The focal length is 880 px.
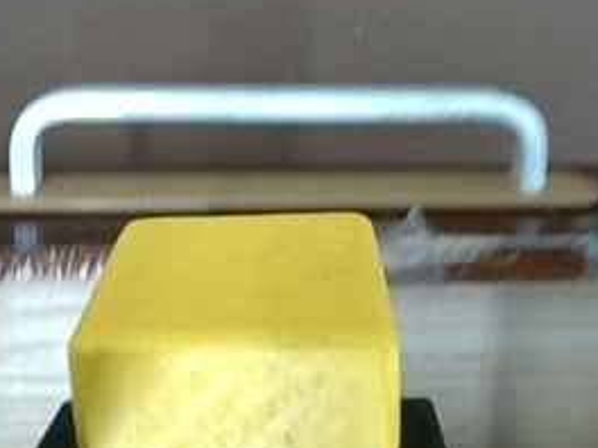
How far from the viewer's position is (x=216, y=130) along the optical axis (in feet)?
1.36

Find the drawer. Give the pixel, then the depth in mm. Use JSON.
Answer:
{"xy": [254, 191], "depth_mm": 274}

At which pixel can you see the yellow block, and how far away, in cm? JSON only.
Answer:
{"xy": [236, 408], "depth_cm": 13.8}

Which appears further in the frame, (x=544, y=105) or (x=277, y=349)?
(x=544, y=105)

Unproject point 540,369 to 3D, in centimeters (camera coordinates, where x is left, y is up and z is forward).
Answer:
(-8.9, -5.3, 33.2)

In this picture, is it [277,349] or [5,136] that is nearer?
[277,349]

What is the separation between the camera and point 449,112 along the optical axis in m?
0.26

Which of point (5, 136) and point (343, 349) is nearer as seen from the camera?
point (343, 349)

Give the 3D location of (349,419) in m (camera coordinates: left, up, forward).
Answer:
(-0.008, -0.030, 0.138)

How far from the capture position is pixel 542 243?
246mm

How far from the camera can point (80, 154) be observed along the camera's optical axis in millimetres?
413

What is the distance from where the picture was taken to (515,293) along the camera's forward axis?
0.32 metres

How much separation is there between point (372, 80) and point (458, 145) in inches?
2.19

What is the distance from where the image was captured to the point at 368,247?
0.16 meters

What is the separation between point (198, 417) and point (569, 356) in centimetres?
22.6

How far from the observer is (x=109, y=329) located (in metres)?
0.14

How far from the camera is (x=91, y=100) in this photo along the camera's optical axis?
25.6 centimetres

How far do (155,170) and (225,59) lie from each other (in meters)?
0.06

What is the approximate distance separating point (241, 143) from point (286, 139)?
0.02m
